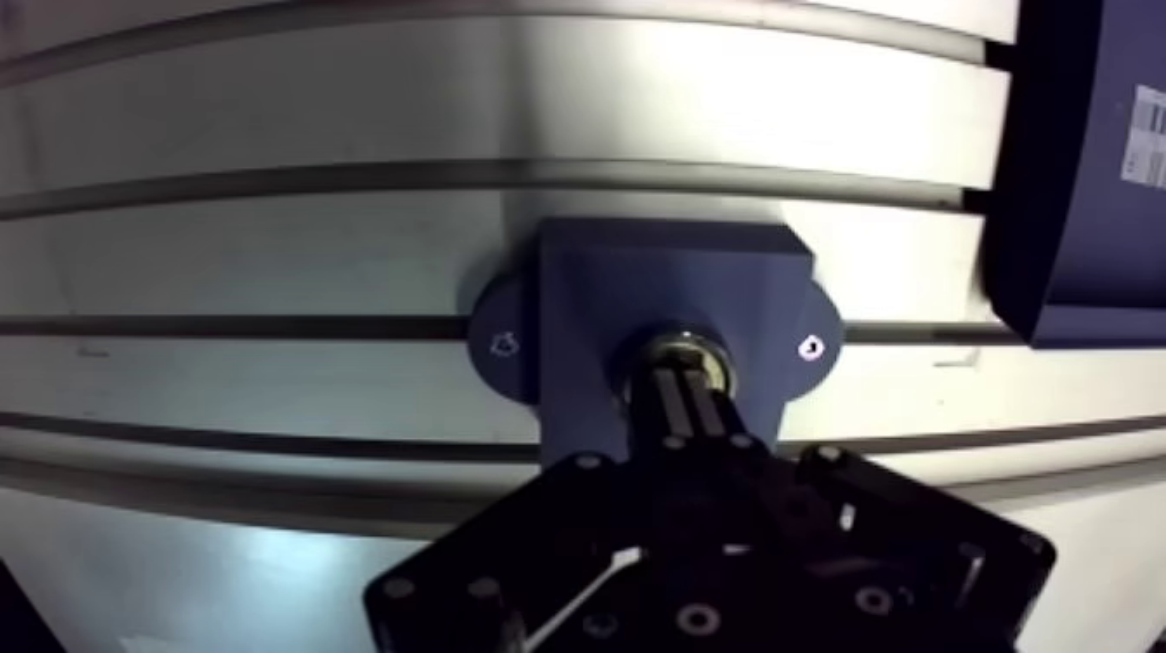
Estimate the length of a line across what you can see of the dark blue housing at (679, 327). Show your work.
Actual size ≈ 11.5 cm
Edges: (469, 350), (836, 311)
Size in pixels = √((836 - 469)² + (350 - 311)²) = 369 px
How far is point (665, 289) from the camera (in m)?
0.177
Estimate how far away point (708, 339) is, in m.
0.179
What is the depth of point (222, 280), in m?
0.201
